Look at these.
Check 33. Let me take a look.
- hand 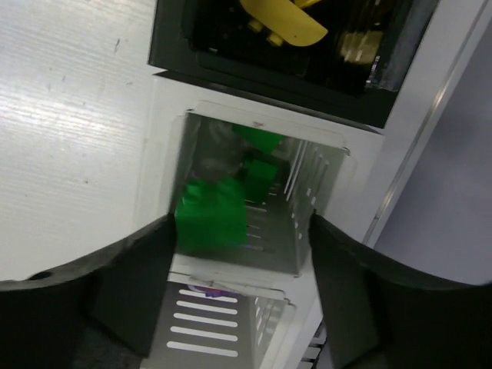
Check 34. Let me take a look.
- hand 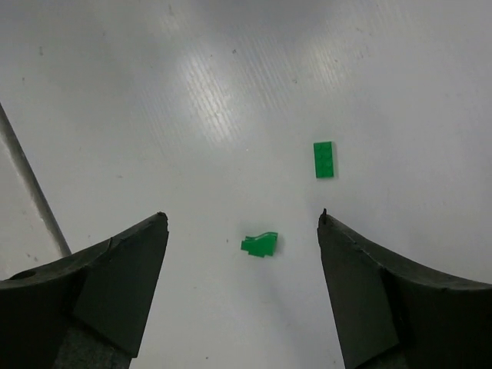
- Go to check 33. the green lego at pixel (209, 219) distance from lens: 5.7 inches.
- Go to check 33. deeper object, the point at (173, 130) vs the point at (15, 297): The point at (173, 130).
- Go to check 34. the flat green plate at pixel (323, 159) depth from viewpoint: 10.5 inches.
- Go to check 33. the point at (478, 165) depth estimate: 9.8 inches.
